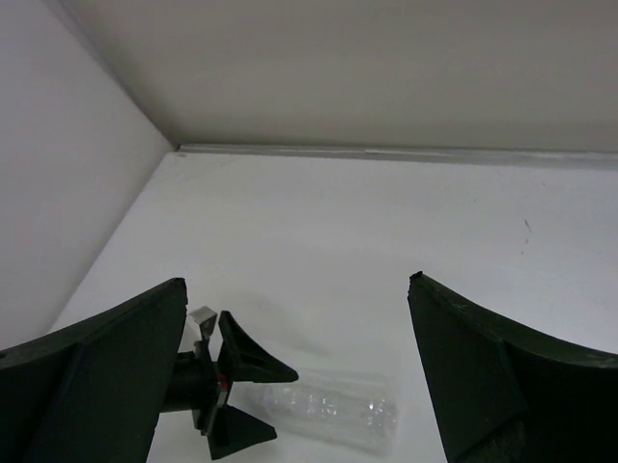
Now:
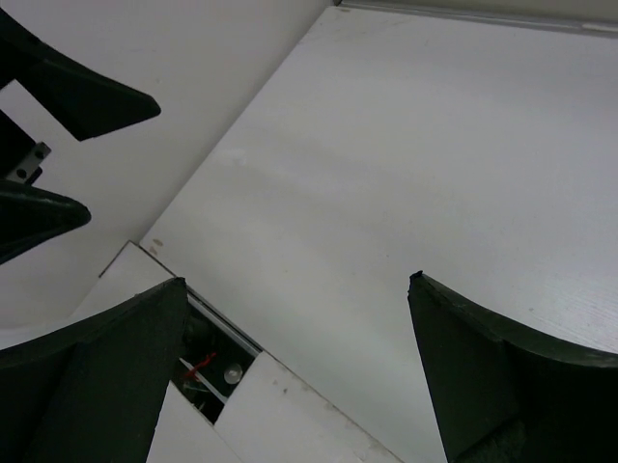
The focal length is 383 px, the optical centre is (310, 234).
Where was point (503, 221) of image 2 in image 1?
[330, 333]
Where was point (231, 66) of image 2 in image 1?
[73, 225]
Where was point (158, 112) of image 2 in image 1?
moved
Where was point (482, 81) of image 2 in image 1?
[298, 206]
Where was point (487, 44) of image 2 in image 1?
[298, 174]
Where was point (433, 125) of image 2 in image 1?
[263, 253]
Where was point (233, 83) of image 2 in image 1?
[78, 240]
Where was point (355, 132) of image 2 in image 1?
[198, 270]
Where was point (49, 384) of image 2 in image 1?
on the gripper
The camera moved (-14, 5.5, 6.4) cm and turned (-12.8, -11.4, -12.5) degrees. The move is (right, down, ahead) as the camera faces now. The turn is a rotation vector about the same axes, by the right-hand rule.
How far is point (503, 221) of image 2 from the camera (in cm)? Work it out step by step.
Same point in image 1: (330, 333)
Lens distortion: small
With the camera's turn undone = (330, 333) rotated by (12.8, 11.4, 12.5) degrees = (393, 257)
Disparity in x = 393 − 503 = -110 px
Pixels from centre = 393 − 310 = 83 px
Depth = (focal length × move right − pixels from centre × move ahead) ÷ disparity = (383 × (-14) − 83 × 6.4) ÷ (-110) = (-5362 − 531.2) ÷ (-110) = -5893.2 ÷ (-110) = 53.6 cm
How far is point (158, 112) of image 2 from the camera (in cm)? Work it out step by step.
Same point in image 1: it moved, so can't triangulate
Estimated depth ≈ 25.3 cm
